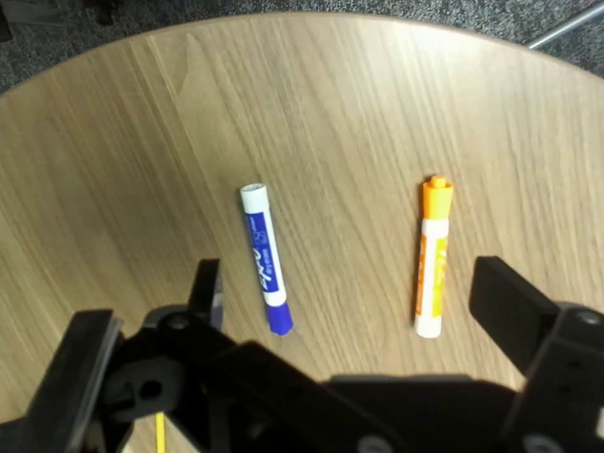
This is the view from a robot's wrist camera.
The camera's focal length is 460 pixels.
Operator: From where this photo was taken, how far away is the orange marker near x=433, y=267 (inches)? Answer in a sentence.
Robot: From the viewpoint of this photo, the orange marker near x=433, y=267 is 13.5 inches away.
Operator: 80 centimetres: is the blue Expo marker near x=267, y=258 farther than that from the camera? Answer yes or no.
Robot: no
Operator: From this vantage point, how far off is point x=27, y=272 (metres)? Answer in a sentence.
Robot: The distance between the lens and point x=27, y=272 is 0.358 metres.
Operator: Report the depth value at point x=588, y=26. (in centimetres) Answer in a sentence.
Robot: From where the picture was taken, point x=588, y=26 is about 105.9 centimetres away.
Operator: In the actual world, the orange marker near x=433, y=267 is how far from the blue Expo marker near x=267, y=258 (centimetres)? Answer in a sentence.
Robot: A string stretched from the orange marker near x=433, y=267 to the blue Expo marker near x=267, y=258 would measure 12.1 centimetres.
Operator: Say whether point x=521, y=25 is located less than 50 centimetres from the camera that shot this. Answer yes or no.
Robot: no
